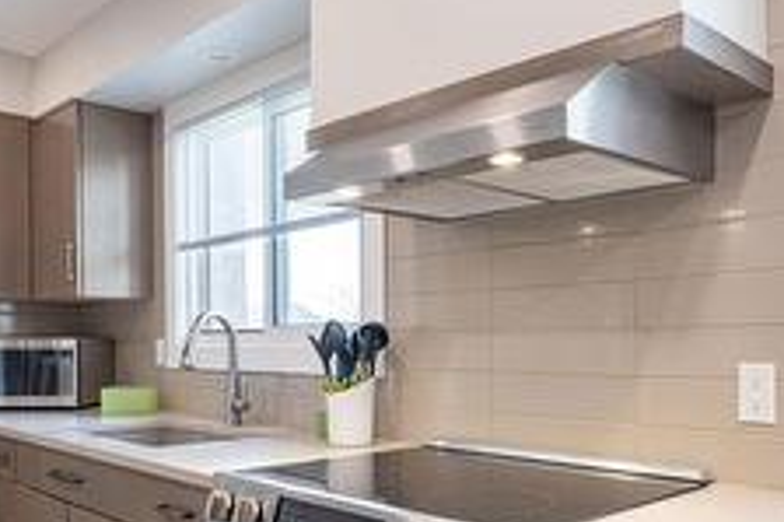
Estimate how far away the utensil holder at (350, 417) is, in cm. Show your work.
Endpoints: (354, 383), (354, 448)
Actual size ≈ 17.8 cm
Size in the image = 448 − 383 = 65 px
Focal length ≈ 780 px
Distance = focal length × actual size ÷ size in the image = 780 × 17.8 ÷ 65 = 213.6 cm
